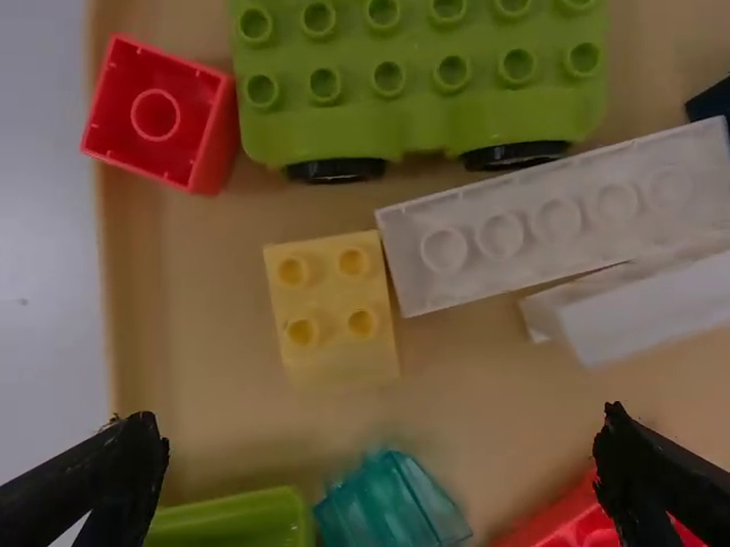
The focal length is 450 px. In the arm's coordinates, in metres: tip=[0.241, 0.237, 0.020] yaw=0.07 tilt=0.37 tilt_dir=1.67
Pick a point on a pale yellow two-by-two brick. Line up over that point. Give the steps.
Pale yellow two-by-two brick: pixel (333, 307)
Spot straight below the gripper: (378, 387)
Error right in the picture ≈ -0.012 m
Error up in the picture ≈ 0.025 m
Picture right, in the arm's axes = (cos(yaw), sin(yaw)) = (cos(0.07), sin(0.07)) = (0.998, 0.070)
Picture up, in the arm's axes = (-sin(yaw), cos(yaw)) = (-0.070, 0.998)
Move = error right × picture right + error up × picture up = -0.012 × (0.998, 0.070) + 0.025 × (-0.070, 0.998) = (-0.014, 0.024) m
Goal = tip + move = (0.241, 0.237) + (-0.014, 0.024) = (0.227, 0.261) m
Distance to move = √((-0.014)² + 0.024²) = 0.028 m
Lined up to begin with (within 0.02 m)? 0.028 ≥ 0.02, so no
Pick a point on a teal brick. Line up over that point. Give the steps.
Teal brick: pixel (395, 501)
Spot straight below the gripper: (378, 387)
Error right in the picture ≈ 0.005 m
Error up in the picture ≈ -0.039 m
Picture right, in the arm's axes = (cos(yaw), sin(yaw)) = (cos(0.07), sin(0.07)) = (0.998, 0.070)
Picture up, in the arm's axes = (-sin(yaw), cos(yaw)) = (-0.070, 0.998)
Move = error right × picture right + error up × picture up = 0.005 × (0.998, 0.070) + (-0.039) × (-0.070, 0.998) = (0.008, -0.039) m
Goal = tip + move = (0.241, 0.237) + (0.008, -0.039) = (0.249, 0.198) m
Distance to move = √(0.008² + (-0.039)²) = 0.040 m
Lined up to begin with (within 0.02 m)? 0.040 ≥ 0.02, so no
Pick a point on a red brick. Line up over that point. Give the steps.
Red brick: pixel (160, 115)
Spot straight below the gripper: (378, 387)
Error right in the picture ≈ -0.061 m
Error up in the picture ≈ 0.077 m
Picture right, in the arm's axes = (cos(yaw), sin(yaw)) = (cos(0.07), sin(0.07)) = (0.998, 0.070)
Picture up, in the arm's axes = (-sin(yaw), cos(yaw)) = (-0.070, 0.998)
Move = error right × picture right + error up × picture up = -0.061 × (0.998, 0.070) + 0.077 × (-0.070, 0.998) = (-0.066, 0.073) m
Goal = tip + move = (0.241, 0.237) + (-0.066, 0.073) = (0.175, 0.310) m
Distance to move = √((-0.066)² + 0.073²) = 0.098 m
Lined up to begin with (within 0.02 m)? 0.098 ≥ 0.02, so no
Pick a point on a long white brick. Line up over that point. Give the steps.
Long white brick: pixel (546, 215)
Spot straight below the gripper: (378, 387)
Error right in the picture ≈ 0.048 m
Error up in the picture ≈ 0.049 m
Picture right, in the arm's axes = (cos(yaw), sin(yaw)) = (cos(0.07), sin(0.07)) = (0.998, 0.070)
Picture up, in the arm's axes = (-sin(yaw), cos(yaw)) = (-0.070, 0.998)
Move = error right × picture right + error up × picture up = 0.048 × (0.998, 0.070) + 0.049 × (-0.070, 0.998) = (0.044, 0.052) m
Goal = tip + move = (0.241, 0.237) + (0.044, 0.052) = (0.285, 0.289) m
Distance to move = √(0.044² + 0.052²) = 0.068 m
Lined up to begin with (within 0.02 m)? 0.068 ≥ 0.02, so no
